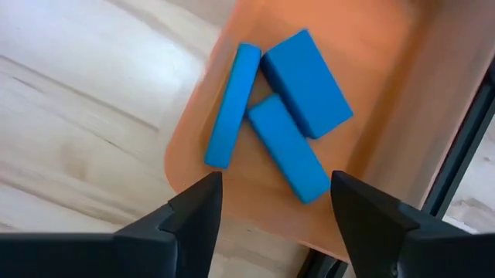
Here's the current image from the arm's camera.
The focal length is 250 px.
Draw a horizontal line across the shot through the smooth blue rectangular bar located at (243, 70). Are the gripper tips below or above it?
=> below
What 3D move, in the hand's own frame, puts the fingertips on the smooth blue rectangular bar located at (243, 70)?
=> left 0.6 in, up 1.6 in, forward 2.5 in
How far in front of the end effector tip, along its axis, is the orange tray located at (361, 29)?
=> 4.2 in
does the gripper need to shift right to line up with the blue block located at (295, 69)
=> yes
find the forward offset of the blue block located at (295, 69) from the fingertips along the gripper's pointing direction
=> 2.3 in
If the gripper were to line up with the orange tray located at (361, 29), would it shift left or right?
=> right
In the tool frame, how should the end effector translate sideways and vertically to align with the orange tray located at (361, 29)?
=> right 2.8 in, up 2.7 in
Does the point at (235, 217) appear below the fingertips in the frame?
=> yes
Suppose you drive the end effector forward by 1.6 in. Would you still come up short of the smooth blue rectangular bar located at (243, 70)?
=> yes
